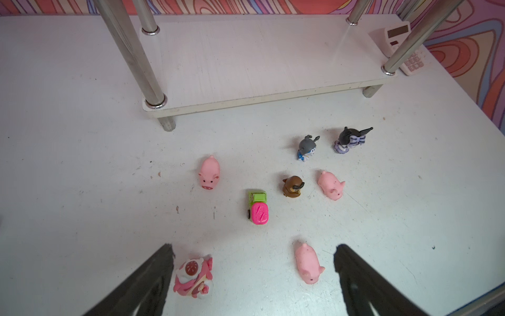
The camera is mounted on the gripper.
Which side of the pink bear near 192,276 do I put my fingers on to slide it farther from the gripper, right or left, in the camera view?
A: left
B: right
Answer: B
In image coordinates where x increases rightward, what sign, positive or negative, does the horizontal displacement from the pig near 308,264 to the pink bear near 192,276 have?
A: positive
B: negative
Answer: B
